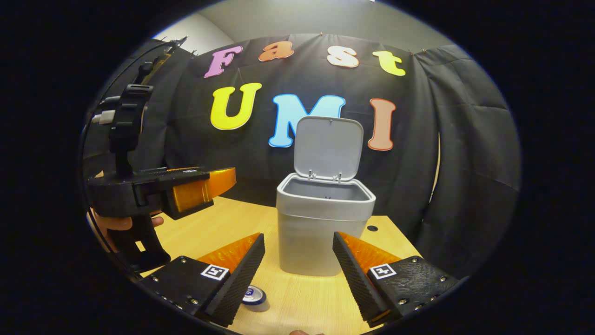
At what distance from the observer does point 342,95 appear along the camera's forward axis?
60.7cm

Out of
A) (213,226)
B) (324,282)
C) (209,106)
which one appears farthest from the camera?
(209,106)

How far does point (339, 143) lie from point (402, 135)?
50.2 centimetres

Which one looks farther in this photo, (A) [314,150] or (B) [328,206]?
(A) [314,150]

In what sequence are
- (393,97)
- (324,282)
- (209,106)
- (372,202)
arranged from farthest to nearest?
1. (209,106)
2. (393,97)
3. (324,282)
4. (372,202)

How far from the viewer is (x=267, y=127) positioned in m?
0.675

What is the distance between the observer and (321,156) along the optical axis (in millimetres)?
425

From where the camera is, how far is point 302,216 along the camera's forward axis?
26.4cm

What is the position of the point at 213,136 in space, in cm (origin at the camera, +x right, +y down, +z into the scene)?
(-48.2, -23.1, 70.8)

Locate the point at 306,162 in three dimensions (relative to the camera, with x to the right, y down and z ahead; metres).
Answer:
(0.021, -0.034, 0.436)

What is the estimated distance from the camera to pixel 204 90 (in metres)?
0.656

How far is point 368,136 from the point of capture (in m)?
0.640

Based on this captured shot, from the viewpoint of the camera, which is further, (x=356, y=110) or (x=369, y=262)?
(x=356, y=110)

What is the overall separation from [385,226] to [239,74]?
1.246 meters

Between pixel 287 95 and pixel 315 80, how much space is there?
17.2 centimetres

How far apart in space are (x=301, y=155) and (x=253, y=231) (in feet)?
1.238

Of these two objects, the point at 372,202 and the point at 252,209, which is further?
the point at 252,209

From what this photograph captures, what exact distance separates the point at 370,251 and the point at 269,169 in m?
0.659

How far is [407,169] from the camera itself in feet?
2.124

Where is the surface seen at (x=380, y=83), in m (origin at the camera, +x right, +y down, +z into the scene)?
(0.442, -0.542, 0.567)

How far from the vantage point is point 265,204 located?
773 mm

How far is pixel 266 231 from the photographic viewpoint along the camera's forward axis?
0.532 metres

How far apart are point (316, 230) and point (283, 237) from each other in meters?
0.077
